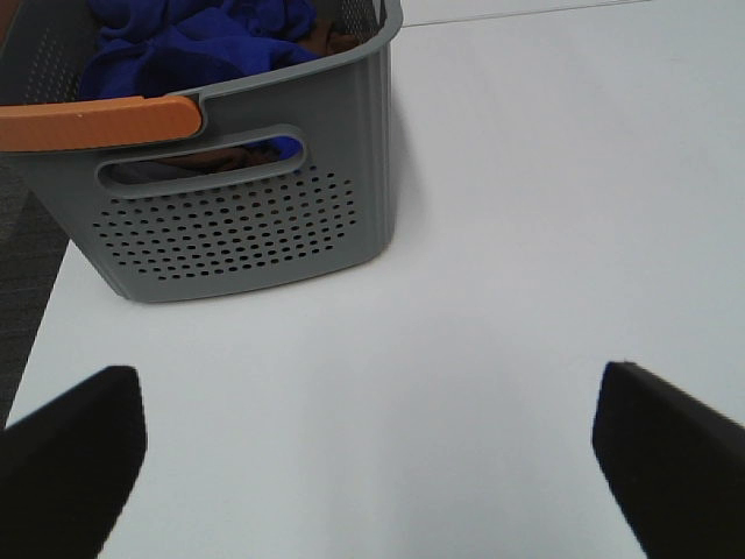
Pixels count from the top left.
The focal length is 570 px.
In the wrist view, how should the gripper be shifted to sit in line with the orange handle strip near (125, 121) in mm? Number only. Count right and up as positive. [-124, 30]
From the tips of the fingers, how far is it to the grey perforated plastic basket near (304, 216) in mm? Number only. 286
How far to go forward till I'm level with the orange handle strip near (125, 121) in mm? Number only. 204
